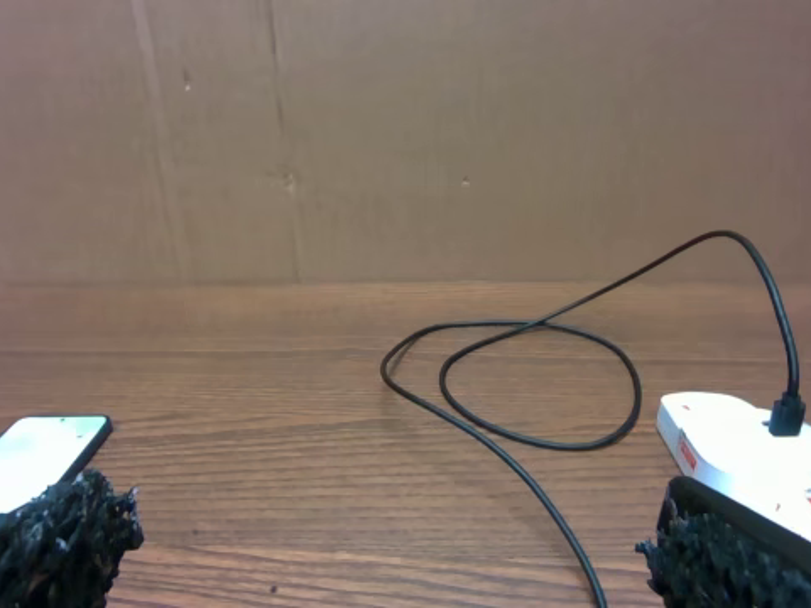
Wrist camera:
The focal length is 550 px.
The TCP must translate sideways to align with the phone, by 24.9 cm left.
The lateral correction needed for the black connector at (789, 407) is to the right.
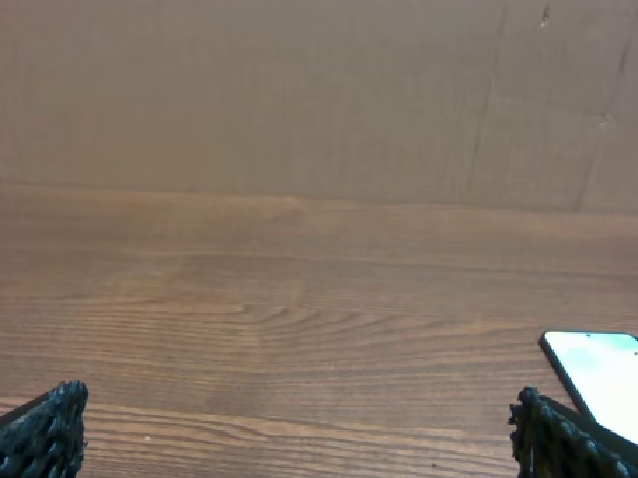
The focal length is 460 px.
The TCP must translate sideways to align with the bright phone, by 22.3 cm right.
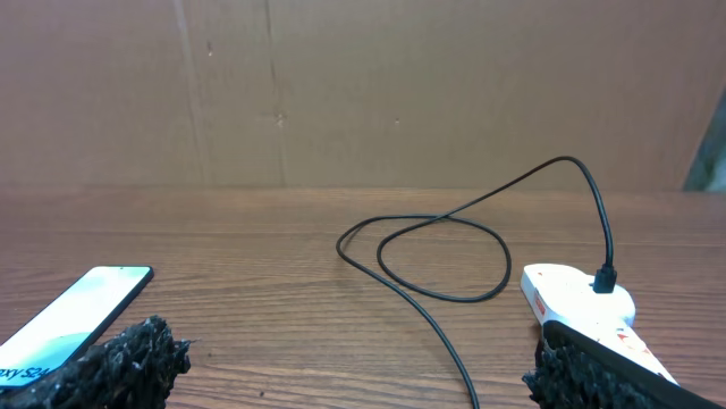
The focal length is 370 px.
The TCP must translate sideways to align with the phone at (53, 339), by 27.7 cm left.
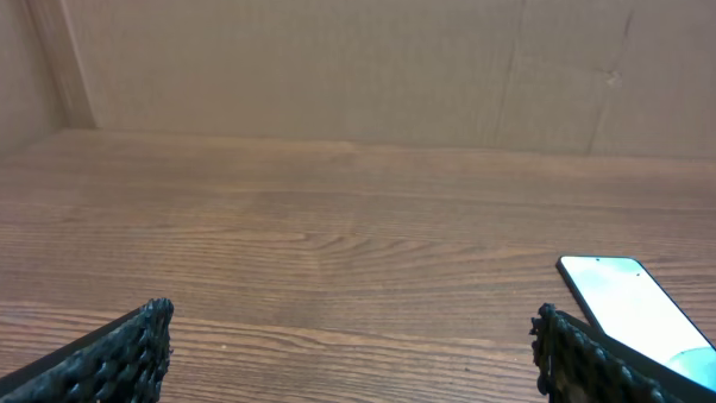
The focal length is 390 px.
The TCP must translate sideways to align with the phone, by 22.2 cm right.
